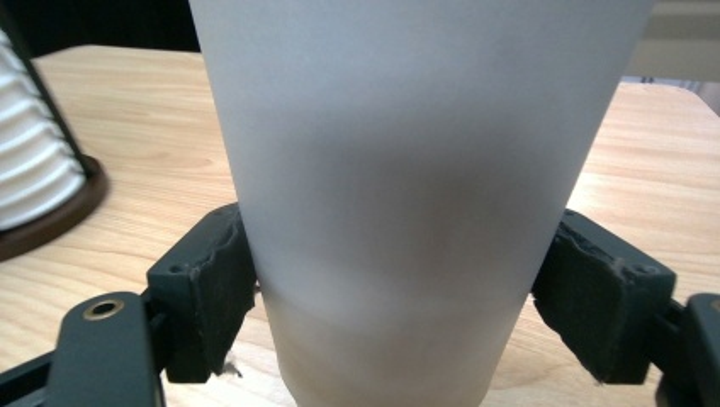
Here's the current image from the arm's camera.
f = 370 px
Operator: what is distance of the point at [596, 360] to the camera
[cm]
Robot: Looks like 7.1 centimeters.
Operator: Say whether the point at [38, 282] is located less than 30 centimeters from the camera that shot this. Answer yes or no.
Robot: yes
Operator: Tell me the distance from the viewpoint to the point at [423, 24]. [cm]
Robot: Roughly 3.4 centimeters.
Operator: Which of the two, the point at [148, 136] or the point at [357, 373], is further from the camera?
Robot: The point at [148, 136] lies farther out.
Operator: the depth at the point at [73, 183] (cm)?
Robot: 23.1 centimeters from the camera.
